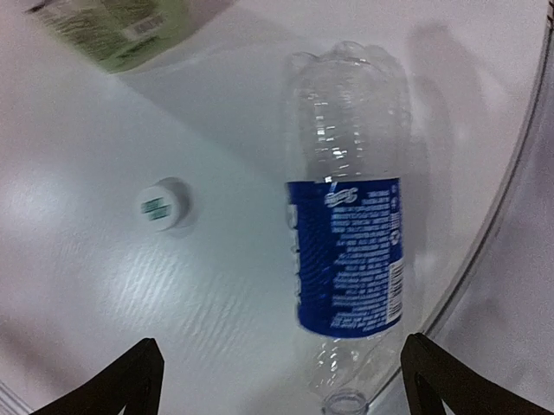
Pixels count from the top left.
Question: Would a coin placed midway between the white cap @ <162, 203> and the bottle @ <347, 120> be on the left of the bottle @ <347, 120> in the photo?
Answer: yes

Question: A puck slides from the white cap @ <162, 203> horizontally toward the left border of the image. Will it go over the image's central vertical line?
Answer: no

